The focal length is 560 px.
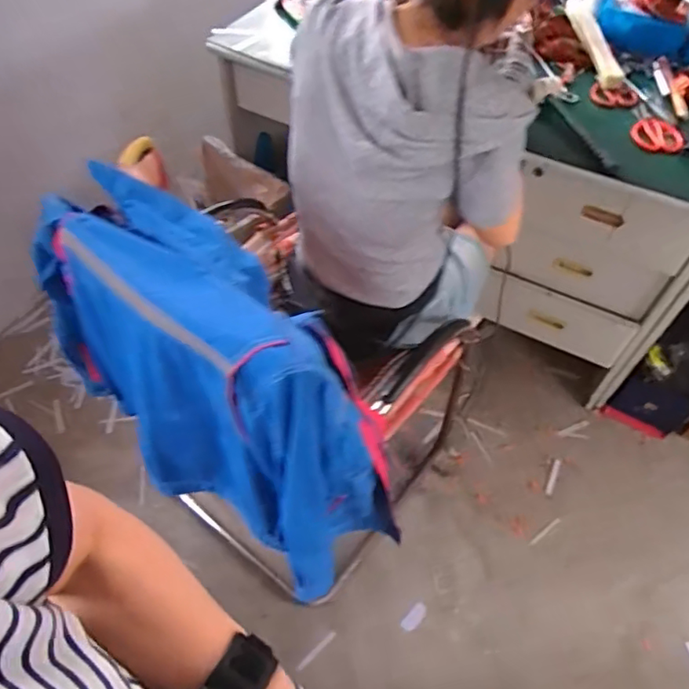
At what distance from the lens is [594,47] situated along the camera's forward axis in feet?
4.36

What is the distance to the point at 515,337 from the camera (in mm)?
1822

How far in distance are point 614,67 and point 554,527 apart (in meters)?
1.16

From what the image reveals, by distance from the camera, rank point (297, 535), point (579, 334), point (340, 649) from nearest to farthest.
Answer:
1. point (297, 535)
2. point (340, 649)
3. point (579, 334)

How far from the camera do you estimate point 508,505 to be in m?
1.53

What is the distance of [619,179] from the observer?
1145mm

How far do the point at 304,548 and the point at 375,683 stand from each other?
2.213 ft

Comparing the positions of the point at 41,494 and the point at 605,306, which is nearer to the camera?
the point at 41,494

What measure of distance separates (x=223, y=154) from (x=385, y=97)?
3.444ft

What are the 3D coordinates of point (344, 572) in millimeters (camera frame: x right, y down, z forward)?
(1, 563, 1383)

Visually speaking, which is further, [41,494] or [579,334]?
[579,334]

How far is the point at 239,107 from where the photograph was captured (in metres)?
1.68

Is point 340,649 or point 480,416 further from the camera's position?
point 480,416

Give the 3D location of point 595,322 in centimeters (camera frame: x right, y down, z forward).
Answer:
(65.8, -5.9, 146.8)

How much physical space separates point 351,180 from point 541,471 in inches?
44.92

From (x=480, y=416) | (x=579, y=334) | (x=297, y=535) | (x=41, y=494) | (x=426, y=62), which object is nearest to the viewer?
(x=41, y=494)

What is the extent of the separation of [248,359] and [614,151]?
1.03 meters

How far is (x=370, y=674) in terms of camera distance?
51.16 inches

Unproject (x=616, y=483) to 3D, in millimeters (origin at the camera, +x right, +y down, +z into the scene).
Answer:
(772, 396, 1589)

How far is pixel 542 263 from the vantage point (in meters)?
1.41

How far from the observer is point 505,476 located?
1.58 metres

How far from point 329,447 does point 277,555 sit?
84.9cm

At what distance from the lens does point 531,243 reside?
1372 millimetres
